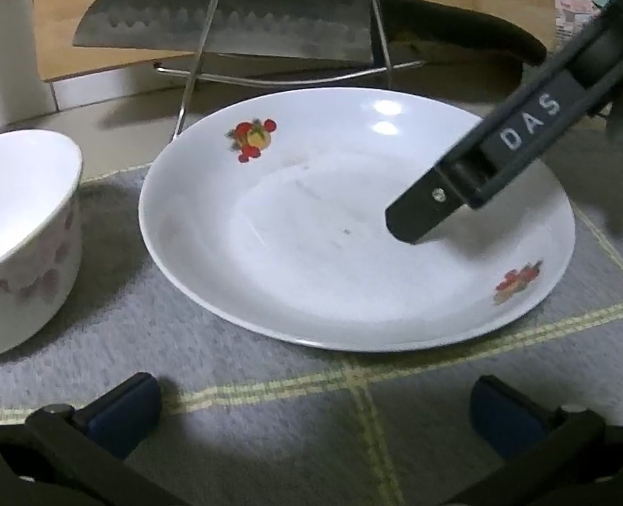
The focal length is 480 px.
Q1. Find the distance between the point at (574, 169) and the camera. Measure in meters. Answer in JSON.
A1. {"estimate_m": 0.264}

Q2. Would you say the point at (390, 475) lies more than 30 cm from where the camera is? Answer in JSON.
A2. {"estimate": false}

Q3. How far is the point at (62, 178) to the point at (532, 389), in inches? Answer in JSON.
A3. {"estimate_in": 7.6}

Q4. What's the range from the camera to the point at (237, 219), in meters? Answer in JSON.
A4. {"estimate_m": 0.212}

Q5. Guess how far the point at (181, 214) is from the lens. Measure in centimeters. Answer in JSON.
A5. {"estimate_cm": 19.0}

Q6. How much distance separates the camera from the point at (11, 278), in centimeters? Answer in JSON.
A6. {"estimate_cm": 13.0}

